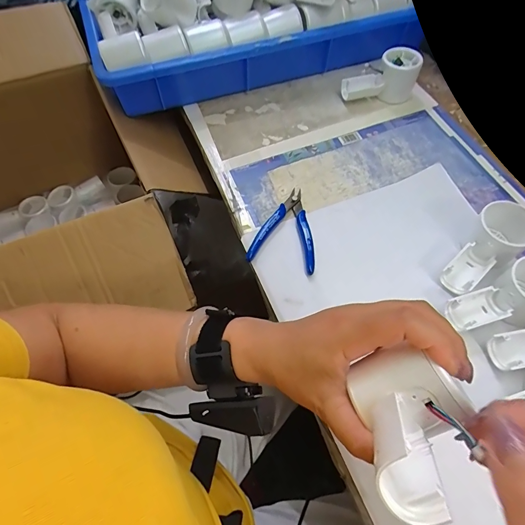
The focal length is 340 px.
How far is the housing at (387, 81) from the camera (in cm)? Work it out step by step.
Edge pixels: (342, 80), (416, 80)
Real span ≈ 11.6 cm
Apparent span = 416 - 342 = 74 px
Depth = focal length * real span / apparent span = 340 * 11.6 / 74 = 53.3 cm
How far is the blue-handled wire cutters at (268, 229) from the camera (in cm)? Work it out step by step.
Edge pixels: (300, 189), (248, 262)
Real span ≈ 11.0 cm
Apparent span = sqrt((300 - 248)^2 + (262 - 189)^2) = 90 px
Depth = focal length * real span / apparent span = 340 * 11.0 / 90 = 41.6 cm
